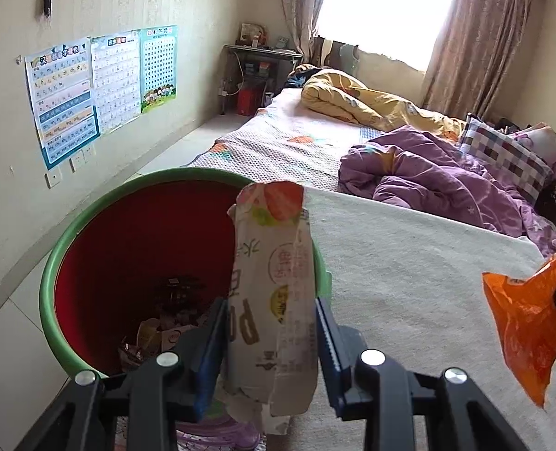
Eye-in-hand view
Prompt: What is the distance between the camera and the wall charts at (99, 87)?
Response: About 3.8 feet.

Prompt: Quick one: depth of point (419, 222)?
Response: About 1.3 feet.

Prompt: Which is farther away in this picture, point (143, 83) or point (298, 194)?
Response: Point (143, 83).

